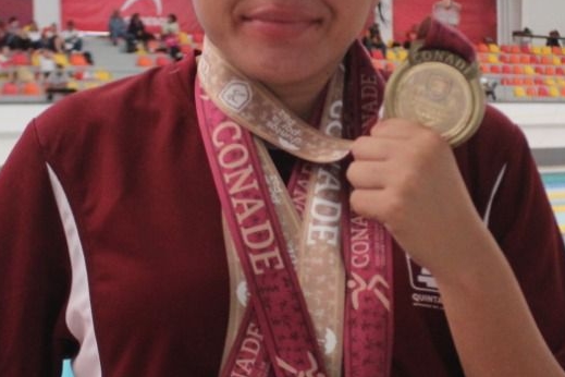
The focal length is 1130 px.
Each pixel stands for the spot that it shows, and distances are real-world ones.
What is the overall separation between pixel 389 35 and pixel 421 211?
842 inches

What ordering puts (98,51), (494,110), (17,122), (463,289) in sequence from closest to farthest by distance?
(463,289) < (494,110) < (17,122) < (98,51)

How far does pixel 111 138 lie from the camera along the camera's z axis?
41.3 inches

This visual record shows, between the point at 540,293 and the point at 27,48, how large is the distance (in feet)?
53.4

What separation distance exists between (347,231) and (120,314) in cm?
23

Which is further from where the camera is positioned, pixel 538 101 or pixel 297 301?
pixel 538 101

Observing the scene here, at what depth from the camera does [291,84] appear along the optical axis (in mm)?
1095

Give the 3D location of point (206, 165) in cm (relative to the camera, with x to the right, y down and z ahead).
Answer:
(-7, -2, 106)

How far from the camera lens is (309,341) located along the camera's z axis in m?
1.03

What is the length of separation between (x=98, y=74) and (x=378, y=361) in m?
15.5

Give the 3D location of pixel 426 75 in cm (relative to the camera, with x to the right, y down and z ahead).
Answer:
(12, -10, 97)

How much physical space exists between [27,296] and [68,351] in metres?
0.08

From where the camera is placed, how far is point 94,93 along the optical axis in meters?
1.10

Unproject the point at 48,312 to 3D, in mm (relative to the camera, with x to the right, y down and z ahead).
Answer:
(-213, 113, 1048)

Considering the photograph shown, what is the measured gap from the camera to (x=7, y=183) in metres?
1.04

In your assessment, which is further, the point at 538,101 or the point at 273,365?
the point at 538,101

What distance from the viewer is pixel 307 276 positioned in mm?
1052

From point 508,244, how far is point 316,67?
254 mm

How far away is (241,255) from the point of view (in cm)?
101

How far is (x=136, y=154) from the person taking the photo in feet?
3.48

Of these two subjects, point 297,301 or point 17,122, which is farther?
point 17,122

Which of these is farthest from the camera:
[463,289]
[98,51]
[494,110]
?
[98,51]

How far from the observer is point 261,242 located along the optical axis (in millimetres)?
1023
